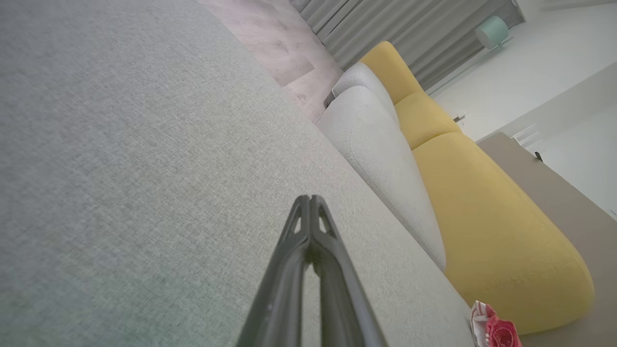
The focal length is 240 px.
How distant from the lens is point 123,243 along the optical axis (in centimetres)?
11.2

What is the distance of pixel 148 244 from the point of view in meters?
0.119

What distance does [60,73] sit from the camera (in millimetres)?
127

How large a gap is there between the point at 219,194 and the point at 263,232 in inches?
1.65

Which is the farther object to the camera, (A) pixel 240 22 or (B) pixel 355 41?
(B) pixel 355 41

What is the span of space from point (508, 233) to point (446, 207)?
0.274 metres

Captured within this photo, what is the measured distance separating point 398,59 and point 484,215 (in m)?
2.214

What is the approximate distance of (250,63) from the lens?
1.104 feet

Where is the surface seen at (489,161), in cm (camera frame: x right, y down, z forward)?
(88.2, -10.9, 112.6)

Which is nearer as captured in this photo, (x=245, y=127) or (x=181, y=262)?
(x=181, y=262)

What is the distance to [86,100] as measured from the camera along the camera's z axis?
0.131 metres

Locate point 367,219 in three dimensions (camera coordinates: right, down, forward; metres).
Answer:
(0.080, 0.048, 0.324)

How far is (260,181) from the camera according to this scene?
7.93 inches

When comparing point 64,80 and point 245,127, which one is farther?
point 245,127

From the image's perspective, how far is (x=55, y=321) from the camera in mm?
84

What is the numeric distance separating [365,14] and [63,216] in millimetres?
3708

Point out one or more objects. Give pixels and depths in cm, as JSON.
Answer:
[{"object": "garment", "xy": [496, 329], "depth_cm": 39.3}]

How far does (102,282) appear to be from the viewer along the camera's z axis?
0.100 m
